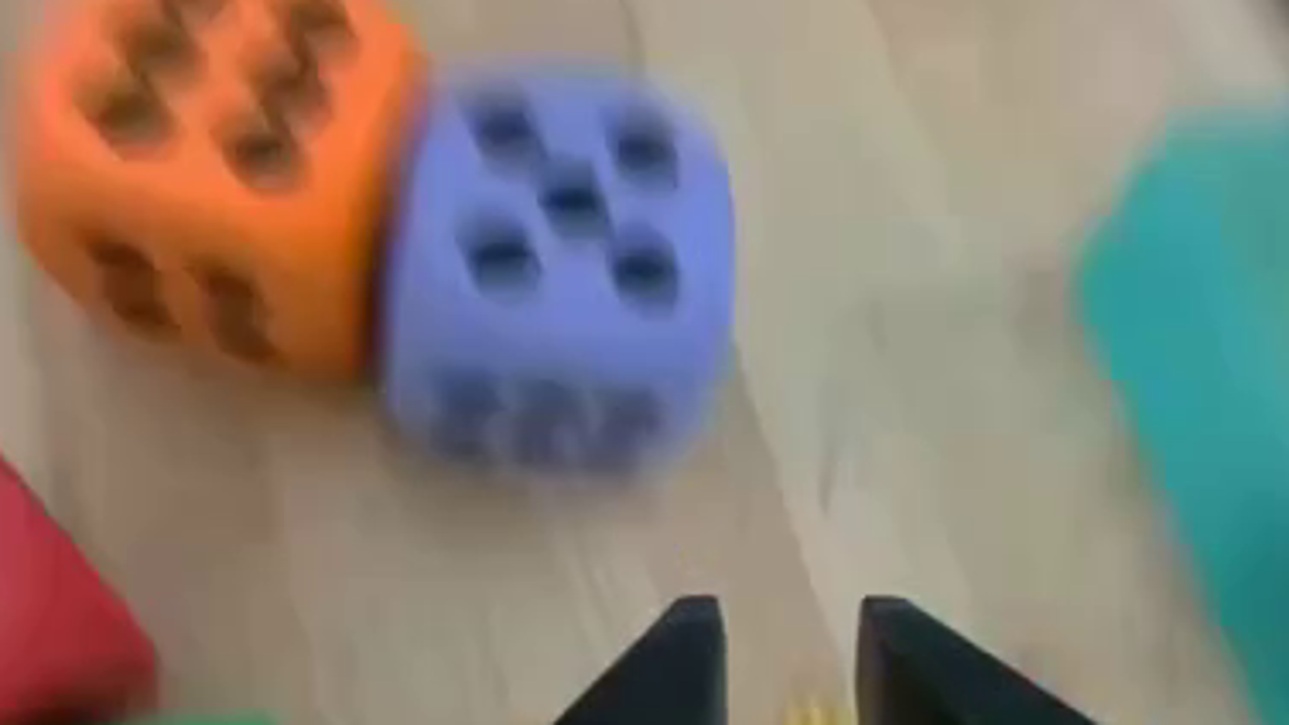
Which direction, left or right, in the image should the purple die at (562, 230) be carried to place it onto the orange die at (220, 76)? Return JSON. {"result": "left"}
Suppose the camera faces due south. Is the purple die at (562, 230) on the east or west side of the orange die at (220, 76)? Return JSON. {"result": "west"}
